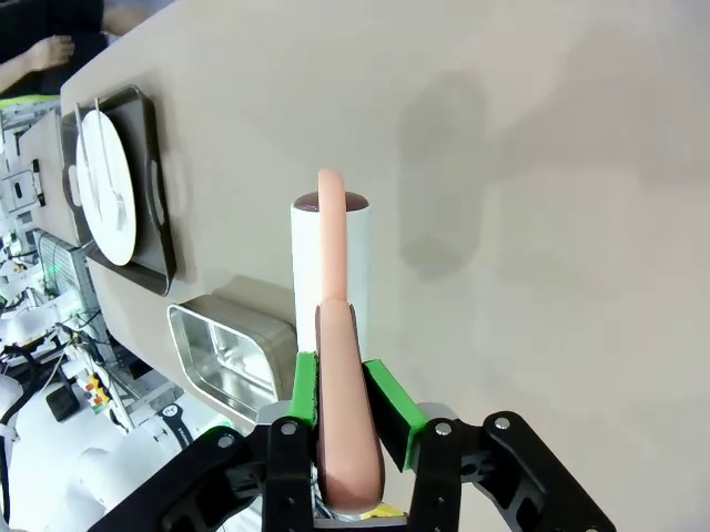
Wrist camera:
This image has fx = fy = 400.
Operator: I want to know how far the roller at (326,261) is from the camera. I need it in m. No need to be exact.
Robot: That's 0.18 m.
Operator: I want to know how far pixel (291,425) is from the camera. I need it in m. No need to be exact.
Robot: That's 0.10 m.
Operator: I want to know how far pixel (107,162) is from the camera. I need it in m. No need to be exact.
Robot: That's 0.52 m.
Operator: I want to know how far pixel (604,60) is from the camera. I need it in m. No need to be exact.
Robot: That's 0.18 m.
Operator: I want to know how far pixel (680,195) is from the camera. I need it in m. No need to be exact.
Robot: That's 0.18 m.
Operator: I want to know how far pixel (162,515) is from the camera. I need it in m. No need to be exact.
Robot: That's 0.07 m.
